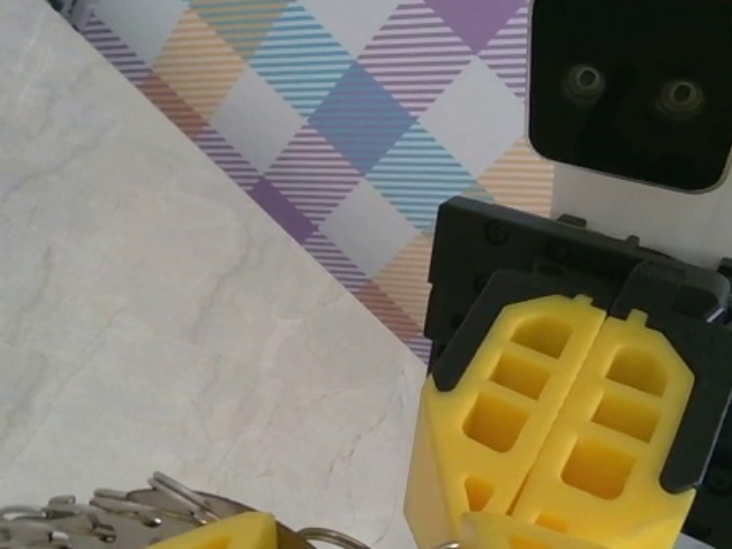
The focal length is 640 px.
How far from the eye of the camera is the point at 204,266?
57.0 centimetres

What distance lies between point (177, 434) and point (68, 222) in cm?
19.3

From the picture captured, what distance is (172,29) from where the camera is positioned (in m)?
0.711

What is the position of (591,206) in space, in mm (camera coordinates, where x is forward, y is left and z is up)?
(161, -57, 17)

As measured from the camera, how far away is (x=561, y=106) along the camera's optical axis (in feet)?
0.439

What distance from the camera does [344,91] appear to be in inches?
26.81

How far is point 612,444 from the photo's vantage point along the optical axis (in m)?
0.109

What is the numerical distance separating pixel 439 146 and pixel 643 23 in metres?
0.567

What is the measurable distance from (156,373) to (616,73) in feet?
1.359

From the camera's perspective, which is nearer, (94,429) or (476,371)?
(476,371)

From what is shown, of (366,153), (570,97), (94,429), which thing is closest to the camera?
(570,97)

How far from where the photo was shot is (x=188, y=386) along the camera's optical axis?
478 mm

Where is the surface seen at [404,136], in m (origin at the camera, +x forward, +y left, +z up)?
(0.681, -0.040, 0.145)

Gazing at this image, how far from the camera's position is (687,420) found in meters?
0.111

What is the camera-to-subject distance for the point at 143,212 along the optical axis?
0.562 m

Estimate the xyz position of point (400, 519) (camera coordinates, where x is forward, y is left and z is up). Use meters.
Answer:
(0.532, -0.030, -0.208)

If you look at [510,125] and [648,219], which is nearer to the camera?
[648,219]

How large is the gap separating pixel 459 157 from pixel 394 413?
0.273 metres

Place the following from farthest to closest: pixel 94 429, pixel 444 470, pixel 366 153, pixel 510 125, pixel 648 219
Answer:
pixel 366 153 > pixel 510 125 > pixel 94 429 > pixel 648 219 > pixel 444 470

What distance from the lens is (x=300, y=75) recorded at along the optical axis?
0.689 meters

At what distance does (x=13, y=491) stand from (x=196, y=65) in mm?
512

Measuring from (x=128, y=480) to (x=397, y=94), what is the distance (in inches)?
17.80

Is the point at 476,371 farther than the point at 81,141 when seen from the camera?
No
